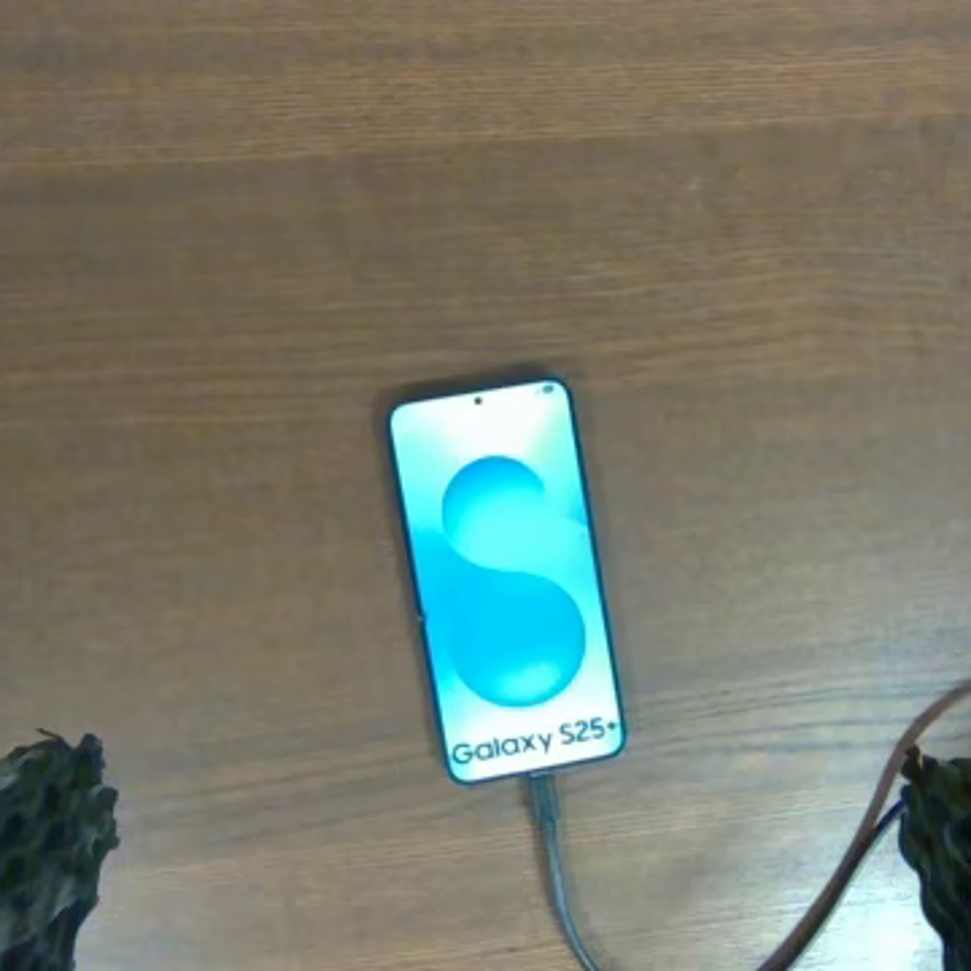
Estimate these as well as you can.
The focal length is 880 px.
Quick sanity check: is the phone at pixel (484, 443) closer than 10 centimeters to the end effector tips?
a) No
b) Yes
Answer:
a
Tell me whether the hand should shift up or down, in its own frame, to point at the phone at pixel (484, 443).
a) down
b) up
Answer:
a
